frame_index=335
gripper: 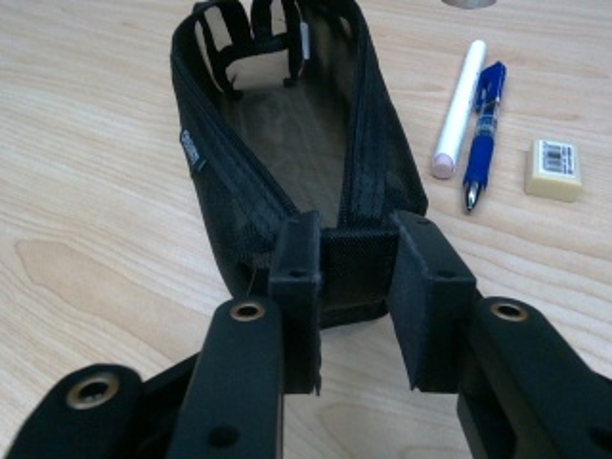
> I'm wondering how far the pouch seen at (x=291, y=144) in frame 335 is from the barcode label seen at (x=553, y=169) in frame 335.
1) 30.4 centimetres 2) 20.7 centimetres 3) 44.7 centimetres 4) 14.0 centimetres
4
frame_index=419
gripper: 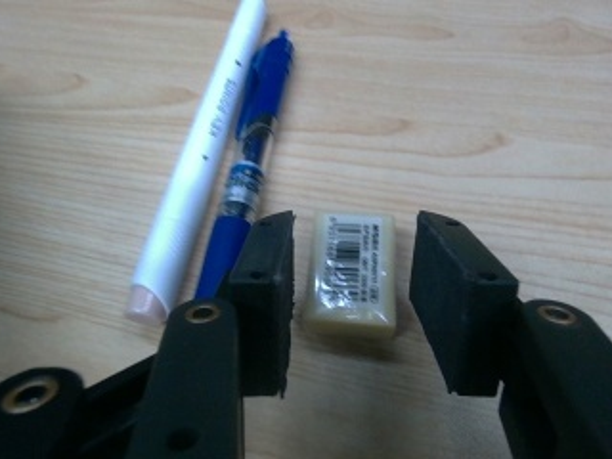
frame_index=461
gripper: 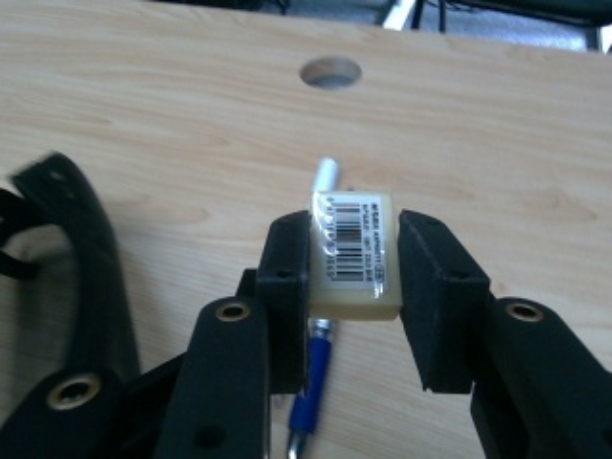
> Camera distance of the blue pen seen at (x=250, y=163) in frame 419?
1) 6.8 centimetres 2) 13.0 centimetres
2
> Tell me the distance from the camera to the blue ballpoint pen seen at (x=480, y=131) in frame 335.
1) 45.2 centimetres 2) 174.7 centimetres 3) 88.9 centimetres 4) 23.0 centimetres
4
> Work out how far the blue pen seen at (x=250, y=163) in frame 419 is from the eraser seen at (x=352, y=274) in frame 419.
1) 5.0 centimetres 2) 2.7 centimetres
1
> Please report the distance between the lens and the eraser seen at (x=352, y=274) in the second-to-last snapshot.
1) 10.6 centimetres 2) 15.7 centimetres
1
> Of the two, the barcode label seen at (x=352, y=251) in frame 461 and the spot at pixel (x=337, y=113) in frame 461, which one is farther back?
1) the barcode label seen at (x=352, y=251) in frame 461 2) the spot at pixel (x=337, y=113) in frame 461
2
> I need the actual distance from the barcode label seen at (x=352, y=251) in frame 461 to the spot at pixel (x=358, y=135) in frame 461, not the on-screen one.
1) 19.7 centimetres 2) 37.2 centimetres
1
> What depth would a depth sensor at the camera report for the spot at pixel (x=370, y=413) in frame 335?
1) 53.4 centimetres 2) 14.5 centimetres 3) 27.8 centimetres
2
